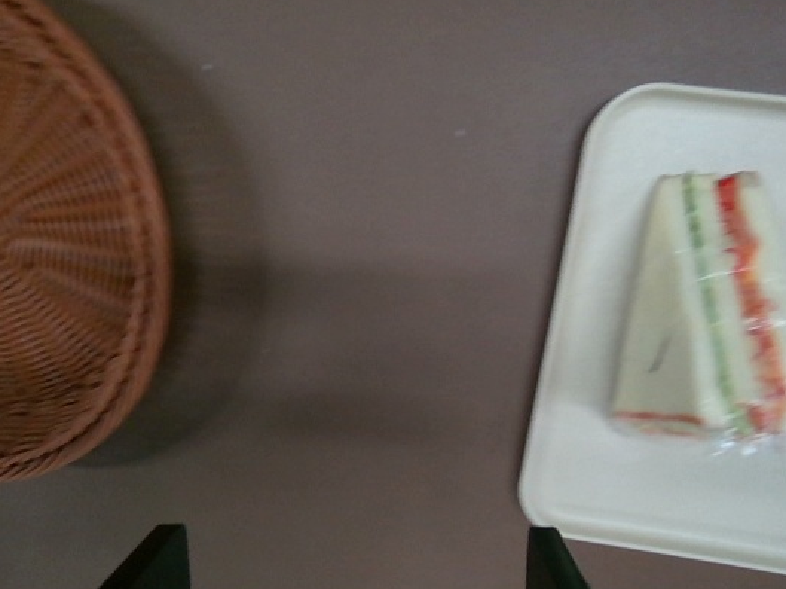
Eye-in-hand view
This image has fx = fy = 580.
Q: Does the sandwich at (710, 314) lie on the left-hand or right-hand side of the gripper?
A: right
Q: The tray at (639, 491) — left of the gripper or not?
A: No
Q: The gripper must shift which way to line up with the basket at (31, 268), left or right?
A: left
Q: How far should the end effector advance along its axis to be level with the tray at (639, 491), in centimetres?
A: 18.4
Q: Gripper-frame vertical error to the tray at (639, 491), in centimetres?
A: 6.8 down
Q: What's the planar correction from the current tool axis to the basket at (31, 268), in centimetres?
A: 21.8 left and 6.9 up
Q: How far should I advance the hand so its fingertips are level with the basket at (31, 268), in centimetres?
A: 20.6
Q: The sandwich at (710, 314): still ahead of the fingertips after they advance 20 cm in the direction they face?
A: No
